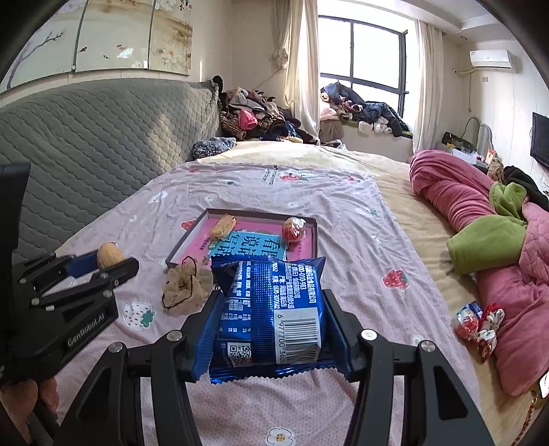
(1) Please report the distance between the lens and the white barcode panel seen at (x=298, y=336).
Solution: 3.5 in
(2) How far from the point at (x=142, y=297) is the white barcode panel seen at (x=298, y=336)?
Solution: 14.7 in
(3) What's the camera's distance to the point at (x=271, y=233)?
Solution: 20.9 in
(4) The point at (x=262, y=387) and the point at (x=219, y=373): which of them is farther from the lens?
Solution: the point at (x=262, y=387)
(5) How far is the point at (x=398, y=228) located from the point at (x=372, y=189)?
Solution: 10.8 in
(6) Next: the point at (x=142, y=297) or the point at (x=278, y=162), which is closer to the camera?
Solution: the point at (x=142, y=297)
